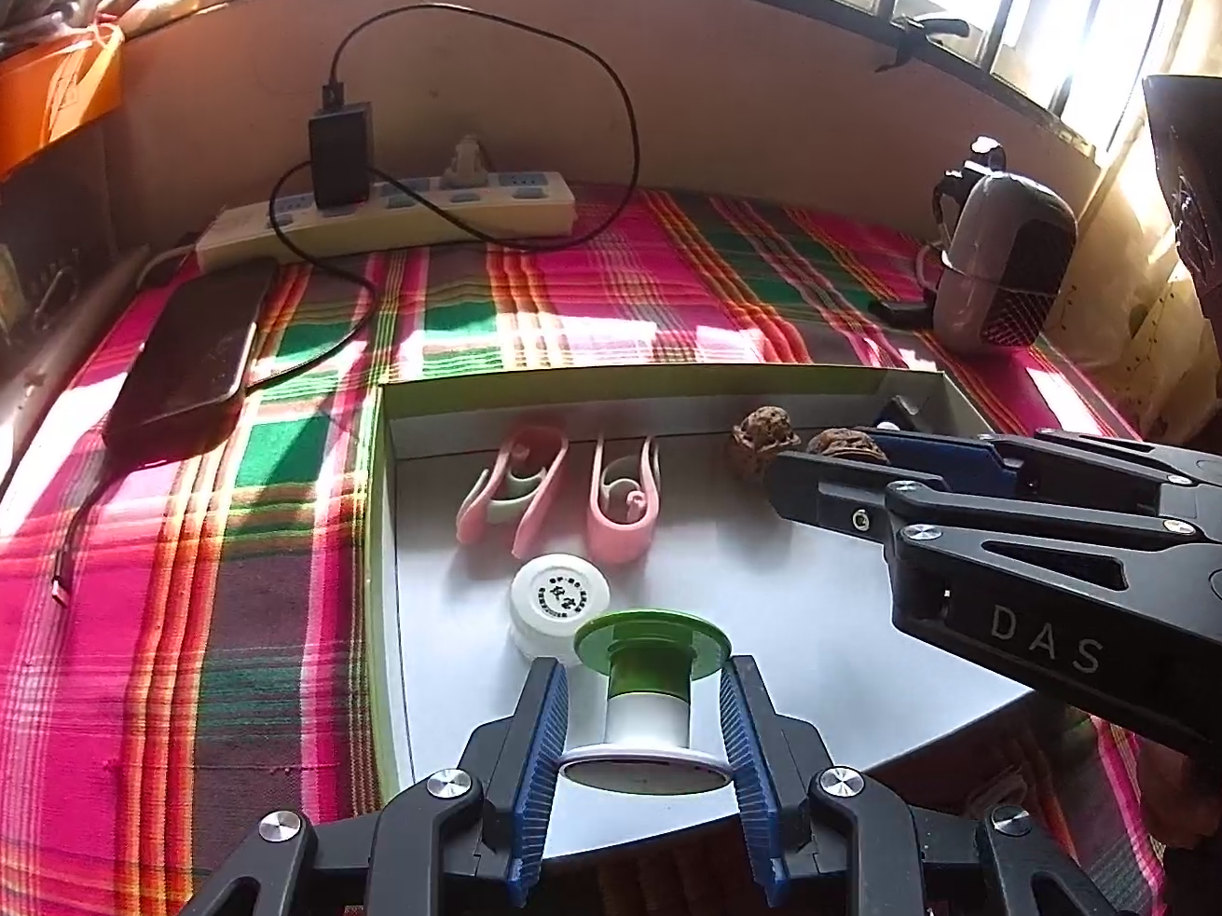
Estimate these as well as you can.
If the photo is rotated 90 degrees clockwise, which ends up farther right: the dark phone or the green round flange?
the dark phone
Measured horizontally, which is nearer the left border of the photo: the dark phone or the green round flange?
the dark phone
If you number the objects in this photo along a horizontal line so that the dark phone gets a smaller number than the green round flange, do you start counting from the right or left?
left
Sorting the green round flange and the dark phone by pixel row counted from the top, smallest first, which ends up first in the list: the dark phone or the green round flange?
the dark phone
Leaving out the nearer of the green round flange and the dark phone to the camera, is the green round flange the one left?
no
